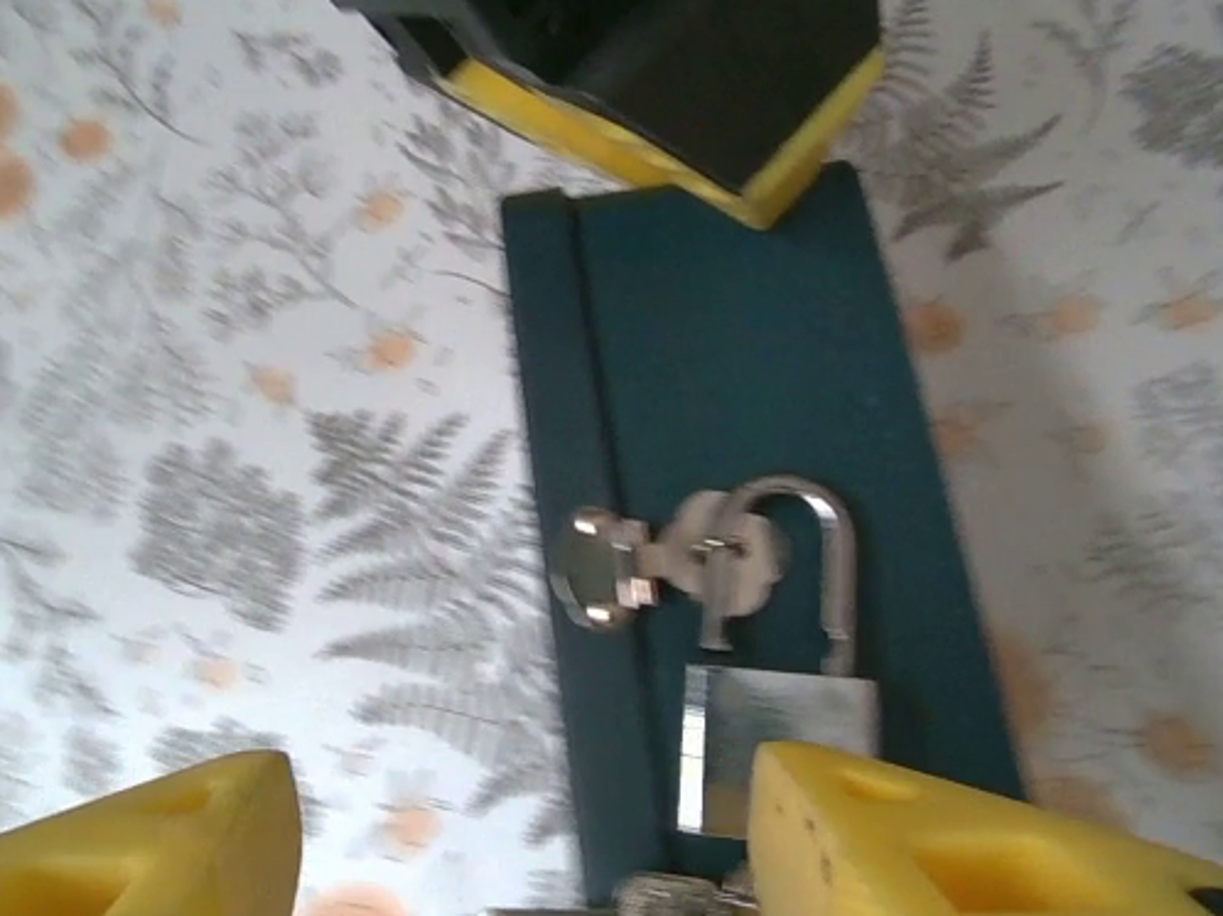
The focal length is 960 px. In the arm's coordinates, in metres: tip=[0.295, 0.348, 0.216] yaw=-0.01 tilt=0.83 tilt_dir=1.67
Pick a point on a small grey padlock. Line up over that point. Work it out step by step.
Small grey padlock: pixel (764, 706)
Going straight down, the gripper lands at: (574, 801)
Gap right in the picture ≈ 0.032 m
Gap up in the picture ≈ 0.013 m
Picture right, in the arm's axes = (cos(yaw), sin(yaw)) = (cos(-0.01), sin(-0.01)) = (1.000, -0.010)
Picture up, in the arm's axes = (-sin(yaw), cos(yaw)) = (0.010, 1.000)
Move = gap right · picture right + gap up · picture up = 0.032 · (1.000, -0.010) + 0.013 · (0.010, 1.000) = (0.032, 0.013) m
Target = tip + move = (0.295, 0.348) + (0.032, 0.013) = (0.327, 0.361) m
Length of the move = √(0.032² + 0.013²) = 0.035 m
Lined up before moving (within 0.02 m)? 0.035 ≥ 0.02, so no
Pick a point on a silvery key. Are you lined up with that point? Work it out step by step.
Silvery key: pixel (639, 914)
Going straight down, the gripper lands at: (574, 801)
Gap right in the picture ≈ 0.010 m
Gap up in the picture ≈ -0.017 m
Picture right, in the arm's axes = (cos(yaw), sin(yaw)) = (cos(-0.01), sin(-0.01)) = (1.000, -0.010)
Picture up, in the arm's axes = (-sin(yaw), cos(yaw)) = (0.010, 1.000)
Move = gap right · picture right + gap up · picture up = 0.010 · (1.000, -0.010) + (-0.017) · (0.010, 1.000) = (0.010, -0.017) m
Target = tip + move = (0.295, 0.348) + (0.010, -0.017) = (0.305, 0.331) m
Length of the move = √(0.010² + (-0.017)²) = 0.01972 m
Lined up (within 0.02 m)? 0.01972 < 0.02, so yes
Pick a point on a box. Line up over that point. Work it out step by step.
Box: pixel (755, 379)
Going straight down, the gripper lands at: (574, 801)
Gap right in the picture ≈ 0.037 m
Gap up in the picture ≈ 0.073 m
Picture right, in the arm's axes = (cos(yaw), sin(yaw)) = (cos(-0.01), sin(-0.01)) = (1.000, -0.010)
Picture up, in the arm's axes = (-sin(yaw), cos(yaw)) = (0.010, 1.000)
Move = gap right · picture right + gap up · picture up = 0.037 · (1.000, -0.010) + 0.073 · (0.010, 1.000) = (0.038, 0.073) m
Target = tip + move = (0.295, 0.348) + (0.038, 0.073) = (0.333, 0.421) m
Length of the move = √(0.038² + 0.073²) = 0.082 m
Lined up before moving (within 0.02 m)? 0.082 ≥ 0.02, so no
